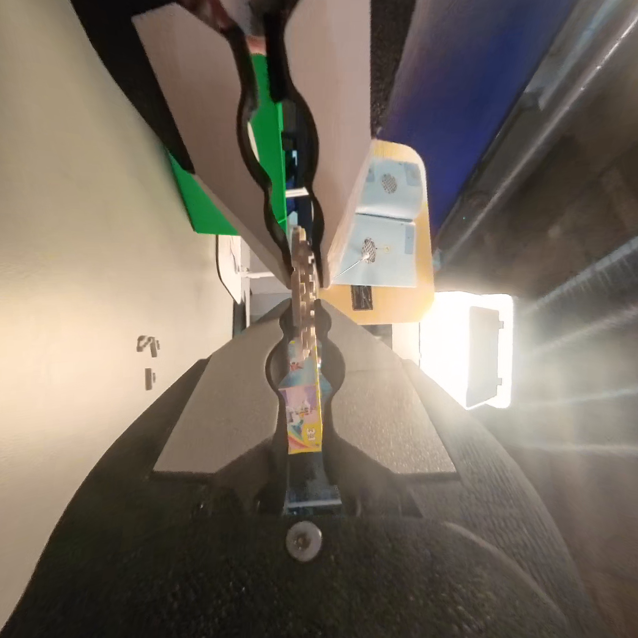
how far away is the bright lamp at pixel (467, 347) from the camera in this shot
Give it in m.

0.53 m.

what depth is the point at (566, 253) at
Give it in m.

2.83 m.

Given the point at (592, 155) and the point at (468, 285), return the one closer to the camera.

The point at (592, 155).

Looking at this photo, what's the depth of the point at (630, 369) in m?

2.11 m.

